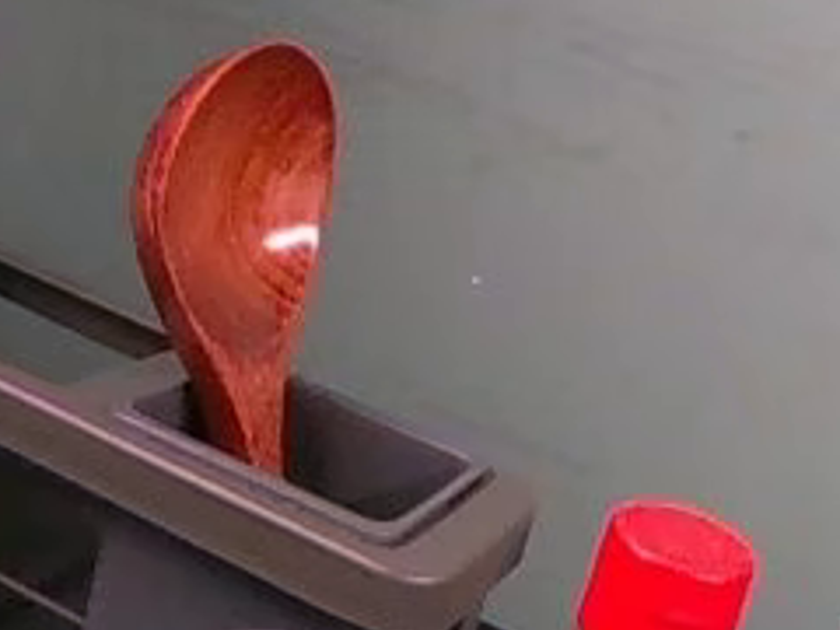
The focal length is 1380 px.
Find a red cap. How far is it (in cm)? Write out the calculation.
Location: (670, 579)
Opposite edges: (592, 568), (738, 615)
Span in the image = √((738 - 592)² + (615 - 568)²) = 153 px
Real span ≈ 2.7 cm
Depth = focal length · real span / span in the image = 1380 · 2.7 / 153 = 24.4 cm
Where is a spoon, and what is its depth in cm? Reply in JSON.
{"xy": [236, 166], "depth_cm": 29.1}
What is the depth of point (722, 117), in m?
0.781
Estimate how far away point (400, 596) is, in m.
0.237
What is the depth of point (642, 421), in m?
0.817
